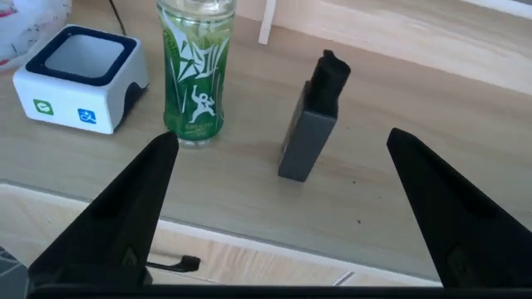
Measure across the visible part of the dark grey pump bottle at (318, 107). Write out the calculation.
Actual span ≈ 14.5 cm
Edges: (293, 180), (336, 56)
Span in the image = √((336 - 293)² + (180 - 56)²) = 131 px
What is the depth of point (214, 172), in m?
0.315
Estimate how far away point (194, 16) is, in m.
0.210
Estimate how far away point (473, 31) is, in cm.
55.4
